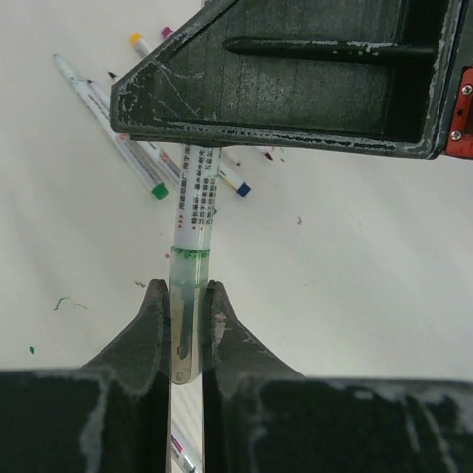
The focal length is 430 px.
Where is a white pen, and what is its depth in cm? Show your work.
Position in the image: (147, 174)
Opposite edges: (57, 54), (164, 196)
Size in the image = sqrt((164 - 57)^2 + (196 - 54)^2) = 178 px
Real size: about 12.9 cm
Depth = focal length * real size / size in the image = 430 * 12.9 / 178 = 31.2 cm
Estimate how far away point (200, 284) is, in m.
0.126
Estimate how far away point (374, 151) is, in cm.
10.5
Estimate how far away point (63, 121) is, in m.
0.290
